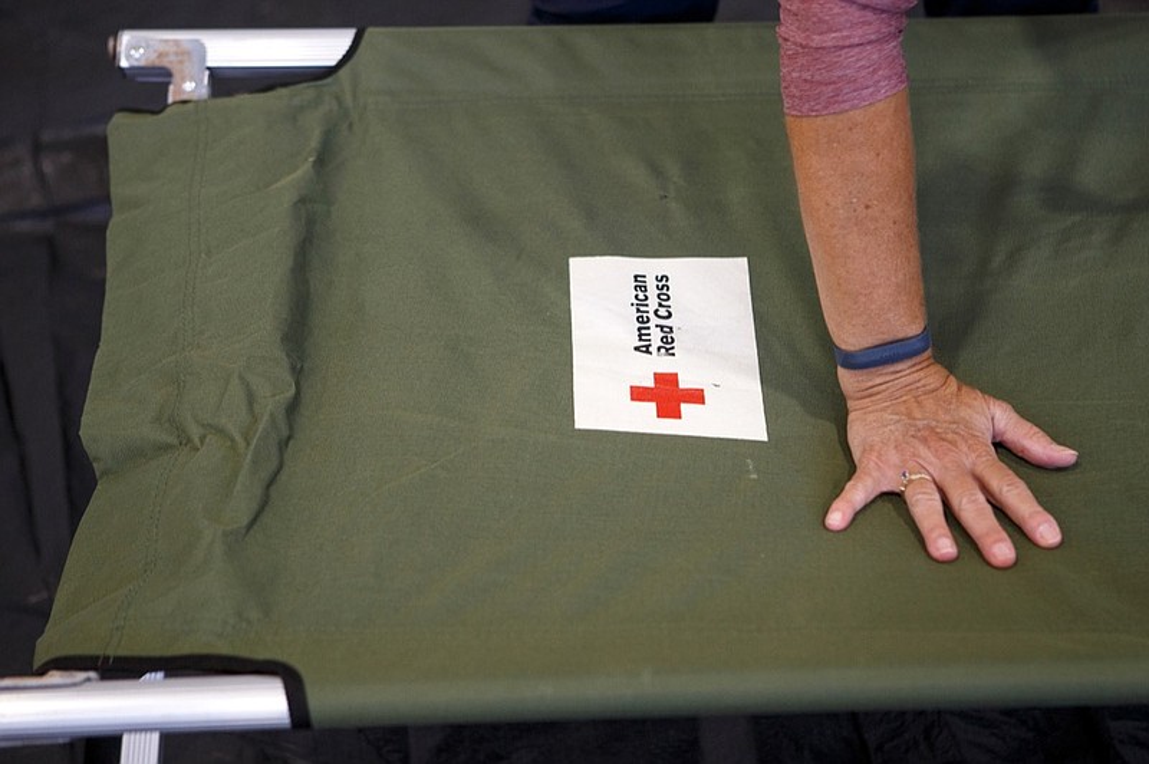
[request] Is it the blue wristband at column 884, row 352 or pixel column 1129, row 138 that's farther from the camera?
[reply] pixel column 1129, row 138
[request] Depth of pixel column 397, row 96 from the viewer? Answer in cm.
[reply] 148 cm
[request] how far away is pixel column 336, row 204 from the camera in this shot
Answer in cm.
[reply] 140 cm
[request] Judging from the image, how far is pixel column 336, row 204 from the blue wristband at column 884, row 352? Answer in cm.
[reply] 44 cm
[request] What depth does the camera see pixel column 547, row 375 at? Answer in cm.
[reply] 130 cm
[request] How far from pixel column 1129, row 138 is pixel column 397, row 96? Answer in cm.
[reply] 57 cm
